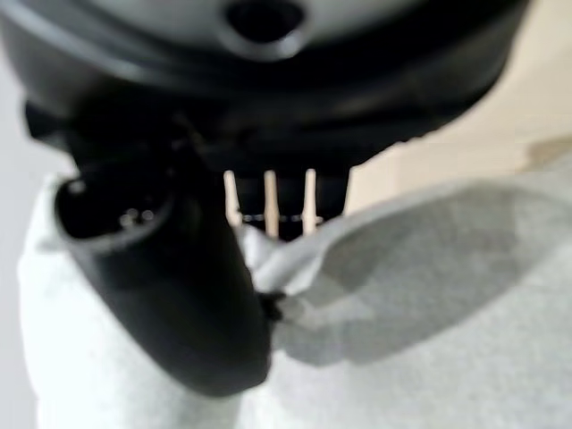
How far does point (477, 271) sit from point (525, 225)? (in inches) 1.2 in
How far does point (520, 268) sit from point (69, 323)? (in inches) 7.5 in
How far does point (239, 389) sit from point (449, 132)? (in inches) 12.3 in
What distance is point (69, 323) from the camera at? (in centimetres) 11.2 cm
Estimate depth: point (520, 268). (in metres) 0.114 m
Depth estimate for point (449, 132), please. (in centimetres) 28.4 cm
